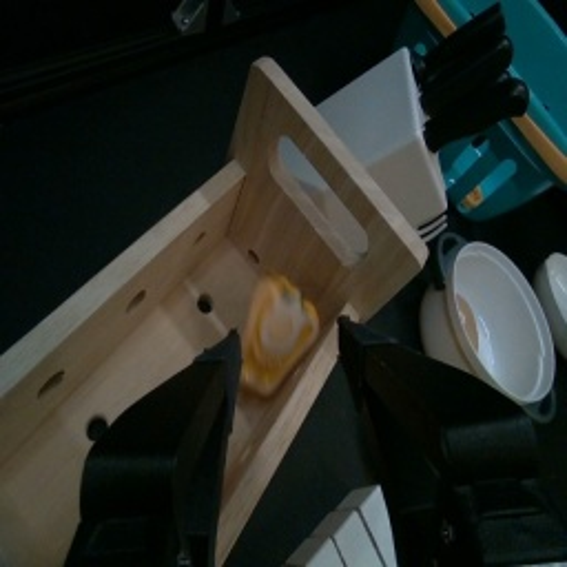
What distance separates the spot at pixel (461, 461) from the camera, in cm? Roughly is fine. Answer in JSON.
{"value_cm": 7}
Tell me the distance between the camera and the spot at pixel (475, 452). I need it in cm. Roughly is fine. Answer in JSON.
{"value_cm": 7}
What depth does the camera see the spot at pixel (499, 481) at, in cm? Roughly is fine. Answer in JSON.
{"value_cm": 7}
Quick one: depth of the spot at pixel (404, 523), in cm? Roughly is fine. Answer in JSON.
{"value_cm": 10}
Where along the depth axis is the spot at pixel (125, 532), counting from the camera, in cm? Roughly is fine. Answer in JSON.
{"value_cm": 7}
Based on this photo, what's the distance between the spot at pixel (415, 528) and the spot at pixel (499, 481), in cm? Roughly is fine. Answer in JSON.
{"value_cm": 4}
Depth estimate for the spot at pixel (514, 446), please. I need it in cm. Roughly is fine. Answer in JSON.
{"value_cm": 7}
Tell me how far into the scene the spot at pixel (415, 528) sits, measured from the camera. I need it in cm. Roughly is fine. Answer in JSON.
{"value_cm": 10}
